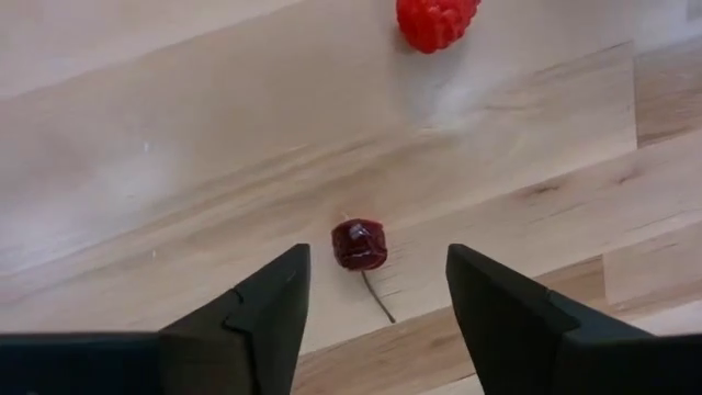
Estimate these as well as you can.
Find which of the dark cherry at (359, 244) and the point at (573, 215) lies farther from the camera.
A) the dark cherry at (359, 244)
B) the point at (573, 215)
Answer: B
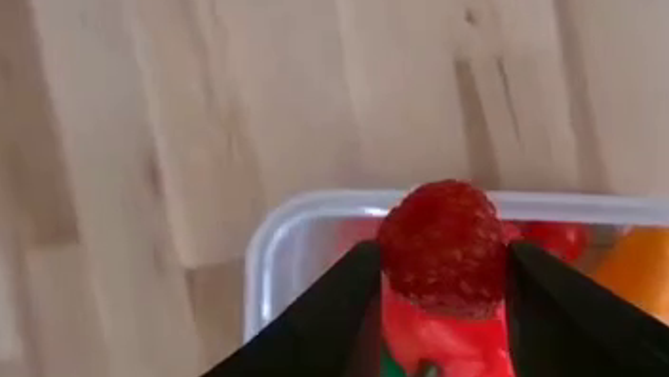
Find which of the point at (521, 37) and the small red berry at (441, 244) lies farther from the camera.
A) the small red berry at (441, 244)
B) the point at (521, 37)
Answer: B
